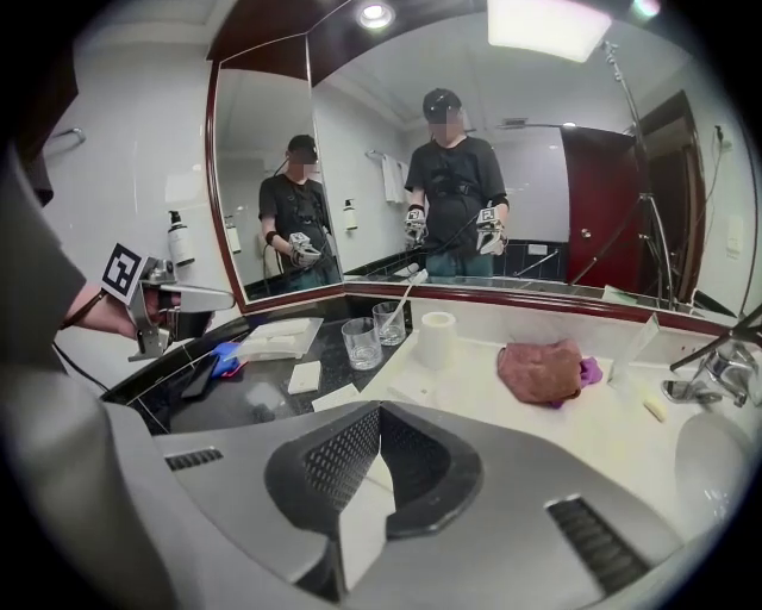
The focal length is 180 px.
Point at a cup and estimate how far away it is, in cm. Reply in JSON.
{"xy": [366, 348], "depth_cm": 36.4}
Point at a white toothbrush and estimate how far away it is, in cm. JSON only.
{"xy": [422, 277], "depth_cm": 42.2}
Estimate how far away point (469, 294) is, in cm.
37.6
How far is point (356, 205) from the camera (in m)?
0.980
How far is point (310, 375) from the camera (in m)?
0.365
